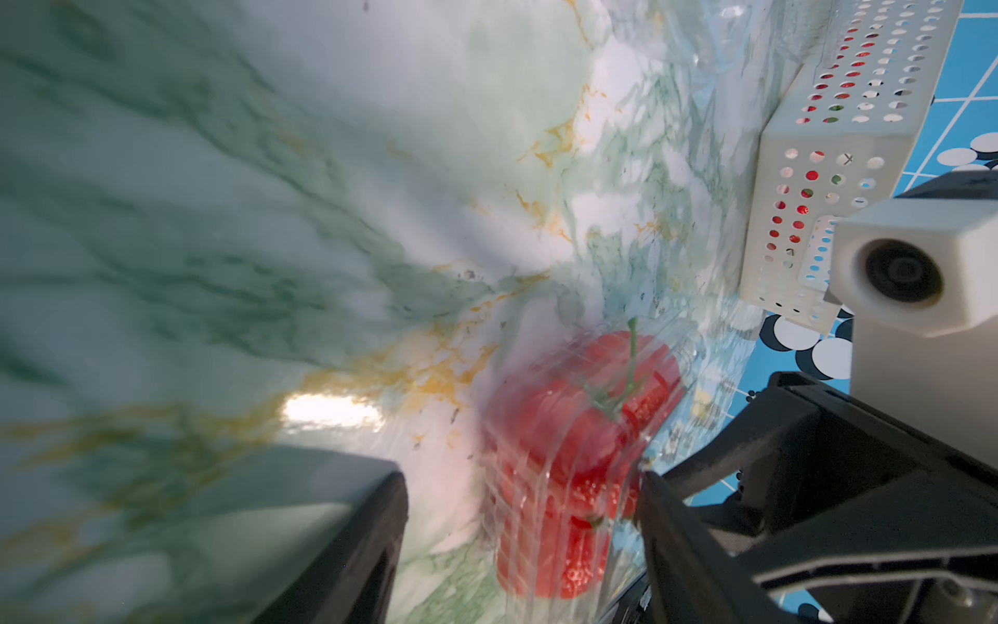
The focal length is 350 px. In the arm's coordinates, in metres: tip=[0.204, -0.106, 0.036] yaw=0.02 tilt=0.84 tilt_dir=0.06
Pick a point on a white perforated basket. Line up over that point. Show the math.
White perforated basket: at (810, 162)
Going straight down, the gripper lands at: (455, 439)
Offset right in the picture ≈ 0.291 m
Offset up in the picture ≈ 0.059 m
Picture right, in the arm's axes = (cos(yaw), sin(yaw)) = (cos(0.02), sin(0.02)) = (1.000, 0.020)
Picture up, in the arm's axes = (-sin(yaw), cos(yaw)) = (-0.020, 1.000)
Move = offset right × picture right + offset up × picture up = 0.291 × (1.000, 0.020) + 0.059 × (-0.020, 1.000) = (0.290, 0.065) m
Target = tip + move = (0.204, -0.106) + (0.290, 0.065) = (0.494, -0.041) m
Distance to move = √(0.290² + 0.065²) = 0.297 m
Lined up before moving (within 0.02 m)? 0.297 ≥ 0.02, so no
